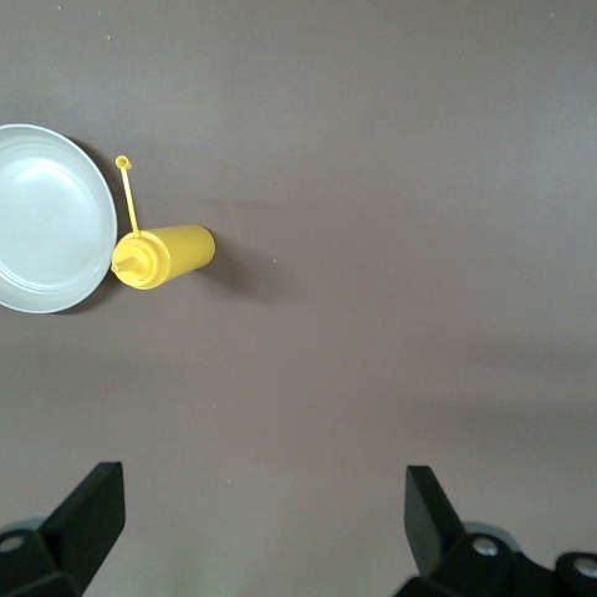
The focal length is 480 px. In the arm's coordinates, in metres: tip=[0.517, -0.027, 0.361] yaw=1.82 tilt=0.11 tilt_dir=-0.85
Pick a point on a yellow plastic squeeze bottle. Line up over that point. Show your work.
Yellow plastic squeeze bottle: pixel (149, 258)
Spot straight below the gripper: (320, 299)
Offset right in the image ≈ -0.127 m
Offset up in the image ≈ 0.058 m
Image right, in the arm's axes = (cos(yaw), sin(yaw)) = (cos(1.82), sin(1.82)) = (-0.247, 0.969)
Image up, in the arm's axes = (-sin(yaw), cos(yaw)) = (-0.969, -0.247)
Move = offset right · image right + offset up · image up = -0.127 · (-0.247, 0.969) + 0.058 · (-0.969, -0.247) = (-0.025, -0.137) m
Target = tip + move = (0.517, -0.027) + (-0.025, -0.137) = (0.492, -0.164) m
Distance to move = √((-0.025)² + (-0.137)²) = 0.139 m
Lined up before moving (within 0.02 m)? 0.139 ≥ 0.02, so no
